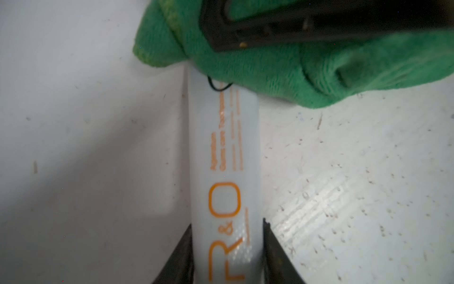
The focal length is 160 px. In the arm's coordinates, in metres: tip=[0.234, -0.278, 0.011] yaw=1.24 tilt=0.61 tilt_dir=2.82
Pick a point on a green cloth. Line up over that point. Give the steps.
Green cloth: pixel (314, 73)
Spot straight below the gripper: (226, 229)
Offset right in the image ≈ 0.035 m
Offset up in the image ≈ 0.070 m
Image right, in the arm's axes = (cos(yaw), sin(yaw)) = (cos(1.24), sin(1.24)) = (0.325, 0.946)
Image up, in the arm's axes = (-sin(yaw), cos(yaw)) = (-0.946, 0.325)
Move = offset right × image right + offset up × image up = 0.035 × (0.325, 0.946) + 0.070 × (-0.946, 0.325) = (-0.055, 0.056) m
Target = tip + move = (0.234, -0.278) + (-0.055, 0.056) = (0.179, -0.222) m
Distance to move = √((-0.055)² + 0.056²) = 0.078 m
Already lined up (within 0.02 m)? 0.078 ≥ 0.02, so no
